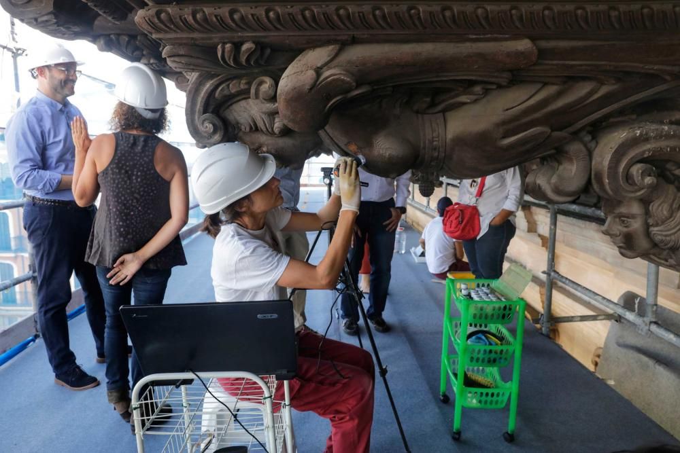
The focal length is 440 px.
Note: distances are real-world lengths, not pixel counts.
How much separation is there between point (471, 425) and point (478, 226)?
98 cm

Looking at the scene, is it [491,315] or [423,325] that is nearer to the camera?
[491,315]

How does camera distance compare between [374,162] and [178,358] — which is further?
[178,358]

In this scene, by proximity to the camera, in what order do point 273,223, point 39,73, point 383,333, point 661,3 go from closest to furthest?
point 661,3, point 273,223, point 39,73, point 383,333

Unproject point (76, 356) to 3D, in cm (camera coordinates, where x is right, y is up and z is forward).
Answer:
(-143, -70, 240)

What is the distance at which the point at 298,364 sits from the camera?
1.29 metres

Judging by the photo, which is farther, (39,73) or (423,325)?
(423,325)

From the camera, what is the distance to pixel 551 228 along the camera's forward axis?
2.54 meters

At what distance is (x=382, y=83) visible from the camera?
88 centimetres

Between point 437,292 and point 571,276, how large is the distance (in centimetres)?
107

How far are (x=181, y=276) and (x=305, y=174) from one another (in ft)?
15.7

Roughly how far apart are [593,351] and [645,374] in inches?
23.4

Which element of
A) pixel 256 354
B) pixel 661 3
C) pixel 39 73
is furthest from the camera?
pixel 39 73

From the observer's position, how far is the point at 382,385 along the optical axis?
7.09 feet

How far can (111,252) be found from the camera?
161 centimetres

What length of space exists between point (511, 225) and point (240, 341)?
182cm

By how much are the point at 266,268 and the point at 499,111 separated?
27.9 inches

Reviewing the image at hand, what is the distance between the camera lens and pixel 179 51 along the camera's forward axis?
85 cm

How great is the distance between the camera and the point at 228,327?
109 centimetres

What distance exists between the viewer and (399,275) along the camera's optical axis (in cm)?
403

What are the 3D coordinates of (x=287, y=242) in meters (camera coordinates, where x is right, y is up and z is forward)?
(-0.25, -0.07, 2.08)

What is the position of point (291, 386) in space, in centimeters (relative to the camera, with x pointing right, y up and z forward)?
(-14, -47, 129)

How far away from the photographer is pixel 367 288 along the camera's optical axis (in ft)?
11.7
